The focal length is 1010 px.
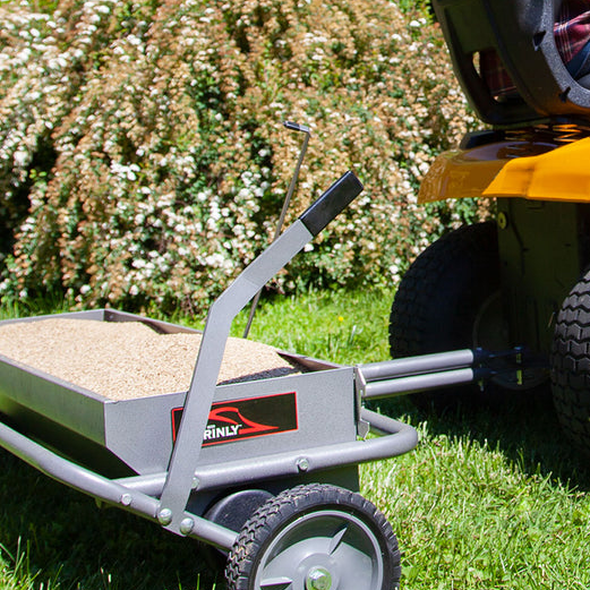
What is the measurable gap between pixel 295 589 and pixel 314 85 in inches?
141

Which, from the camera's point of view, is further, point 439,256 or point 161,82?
point 161,82

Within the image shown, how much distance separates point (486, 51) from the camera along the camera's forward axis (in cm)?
266

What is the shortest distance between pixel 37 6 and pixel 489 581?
5071 mm

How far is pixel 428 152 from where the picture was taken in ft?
17.3

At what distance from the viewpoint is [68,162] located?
4749 mm

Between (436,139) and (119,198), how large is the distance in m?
1.74

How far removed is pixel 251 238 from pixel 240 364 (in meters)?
2.60

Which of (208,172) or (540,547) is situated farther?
(208,172)

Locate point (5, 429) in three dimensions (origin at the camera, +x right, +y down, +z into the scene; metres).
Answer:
(-0.60, 0.28, 2.08)

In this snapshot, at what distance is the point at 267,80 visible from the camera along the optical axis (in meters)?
4.95

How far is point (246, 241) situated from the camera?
4.82 m

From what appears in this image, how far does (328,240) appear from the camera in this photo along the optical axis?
502cm

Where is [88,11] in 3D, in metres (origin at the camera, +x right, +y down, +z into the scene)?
(-1.06, -1.46, 5.12)

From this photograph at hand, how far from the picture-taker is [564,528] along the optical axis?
7.67 feet

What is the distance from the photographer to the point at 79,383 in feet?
7.31

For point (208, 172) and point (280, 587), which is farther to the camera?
point (208, 172)

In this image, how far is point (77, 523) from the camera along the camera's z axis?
2515 millimetres

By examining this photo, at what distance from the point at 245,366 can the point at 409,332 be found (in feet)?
2.69

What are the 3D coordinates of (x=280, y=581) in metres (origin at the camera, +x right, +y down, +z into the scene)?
(-0.03, 0.51, 1.83)

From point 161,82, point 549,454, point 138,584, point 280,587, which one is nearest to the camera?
point 280,587

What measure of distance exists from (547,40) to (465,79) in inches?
12.9

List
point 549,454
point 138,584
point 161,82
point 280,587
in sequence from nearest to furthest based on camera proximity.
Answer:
point 280,587, point 138,584, point 549,454, point 161,82
